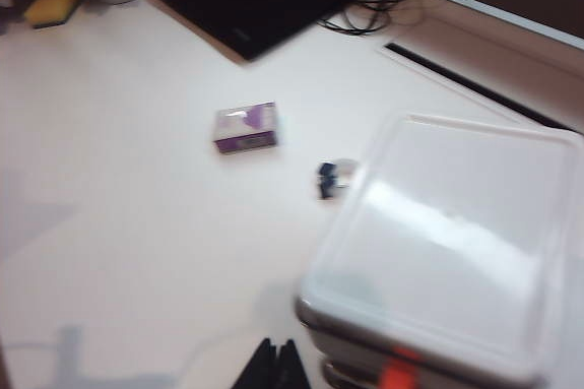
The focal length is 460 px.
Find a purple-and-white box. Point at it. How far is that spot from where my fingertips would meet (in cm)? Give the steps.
Where the fingertips would meet: at (279, 359), depth ≈ 9.6 cm
Purple-and-white box: at (248, 127), depth ≈ 56.3 cm
Ahead = object depth − fingertip depth = 56.3 − 9.6 = 46.7 cm
Right of the fingertips ≈ -8.2 cm
Down from the fingertips ≈ -10.1 cm
Distance = √(ahead² + right² + down²) = √(46.7² + (-8.2)² + (-10.1)²) = 48.5 cm
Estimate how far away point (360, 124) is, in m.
0.573
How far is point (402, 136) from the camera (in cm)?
31.9
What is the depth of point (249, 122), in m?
0.569
